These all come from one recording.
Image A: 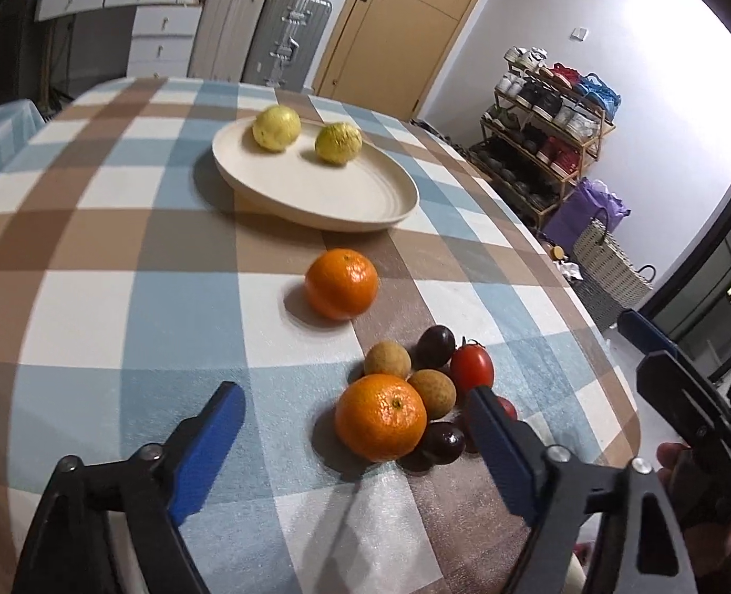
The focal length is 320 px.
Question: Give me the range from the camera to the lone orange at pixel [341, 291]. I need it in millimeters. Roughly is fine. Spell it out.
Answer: one hundred seventy-three millimetres

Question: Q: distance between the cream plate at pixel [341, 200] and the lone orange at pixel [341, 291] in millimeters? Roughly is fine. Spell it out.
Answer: one hundred thirty-eight millimetres

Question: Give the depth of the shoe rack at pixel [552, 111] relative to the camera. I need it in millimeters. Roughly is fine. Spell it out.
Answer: one thousand two hundred seventy-nine millimetres

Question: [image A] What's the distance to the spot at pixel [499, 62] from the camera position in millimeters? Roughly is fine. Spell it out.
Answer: one thousand seven hundred ninety-three millimetres

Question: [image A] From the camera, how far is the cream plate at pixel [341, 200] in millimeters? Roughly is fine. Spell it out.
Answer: two hundred eighty-three millimetres

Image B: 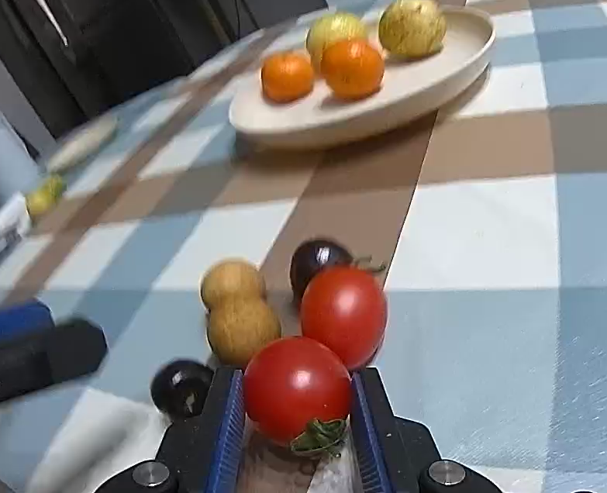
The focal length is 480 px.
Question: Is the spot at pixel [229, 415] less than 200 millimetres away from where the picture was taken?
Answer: yes

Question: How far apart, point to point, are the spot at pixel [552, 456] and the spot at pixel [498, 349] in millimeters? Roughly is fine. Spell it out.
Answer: forty millimetres

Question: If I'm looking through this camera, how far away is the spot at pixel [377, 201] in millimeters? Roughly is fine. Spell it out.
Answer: two hundred twenty-two millimetres

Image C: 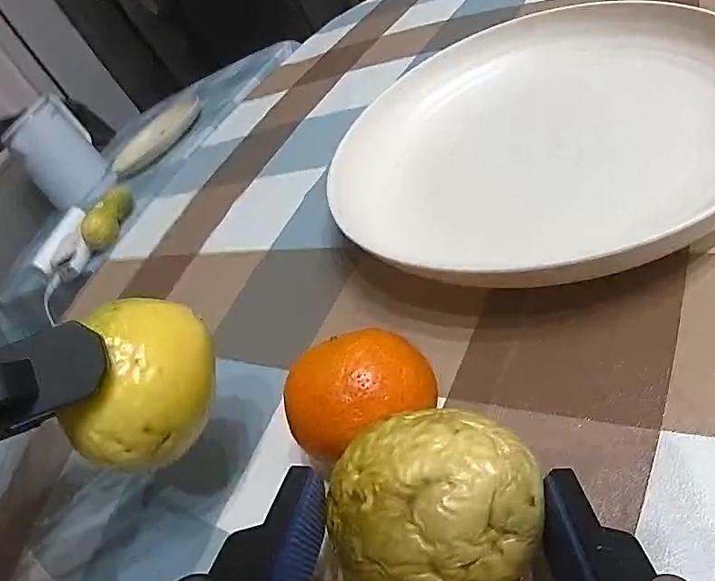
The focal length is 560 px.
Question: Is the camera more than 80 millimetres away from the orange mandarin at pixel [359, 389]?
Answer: yes

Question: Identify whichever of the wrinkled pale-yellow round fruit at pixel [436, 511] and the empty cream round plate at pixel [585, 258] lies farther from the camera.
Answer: the empty cream round plate

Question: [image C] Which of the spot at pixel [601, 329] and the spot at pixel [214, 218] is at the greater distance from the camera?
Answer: the spot at pixel [214, 218]

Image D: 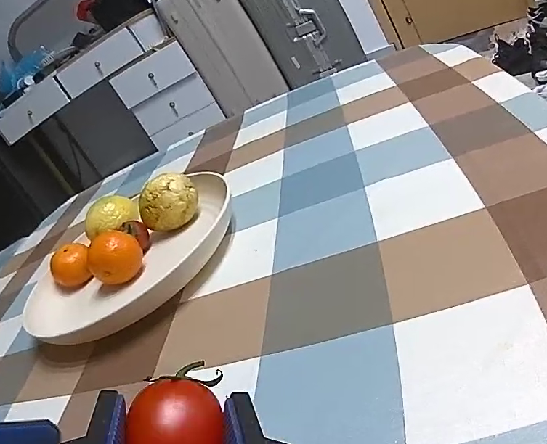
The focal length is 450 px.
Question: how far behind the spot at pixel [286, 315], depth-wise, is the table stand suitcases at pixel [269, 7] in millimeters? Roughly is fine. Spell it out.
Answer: one thousand four hundred thirty-three millimetres

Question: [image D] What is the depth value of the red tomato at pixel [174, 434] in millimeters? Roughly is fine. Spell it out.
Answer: one hundred two millimetres

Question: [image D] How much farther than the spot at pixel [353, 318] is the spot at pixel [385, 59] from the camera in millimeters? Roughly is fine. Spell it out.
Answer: three hundred fifty-four millimetres

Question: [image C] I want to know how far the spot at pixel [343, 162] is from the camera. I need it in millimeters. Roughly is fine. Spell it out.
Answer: two hundred forty-seven millimetres

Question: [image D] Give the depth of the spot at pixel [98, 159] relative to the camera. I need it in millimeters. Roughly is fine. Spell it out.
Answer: two thousand four hundred forty-six millimetres

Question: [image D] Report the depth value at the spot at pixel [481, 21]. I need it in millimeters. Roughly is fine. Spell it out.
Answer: two thousand one hundred fifty-two millimetres

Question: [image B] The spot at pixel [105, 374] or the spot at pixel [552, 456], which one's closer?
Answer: the spot at pixel [552, 456]

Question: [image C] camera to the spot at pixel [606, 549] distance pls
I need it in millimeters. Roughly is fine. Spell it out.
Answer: eighty-one millimetres

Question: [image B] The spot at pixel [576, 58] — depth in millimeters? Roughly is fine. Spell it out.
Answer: two hundred fifty-five millimetres

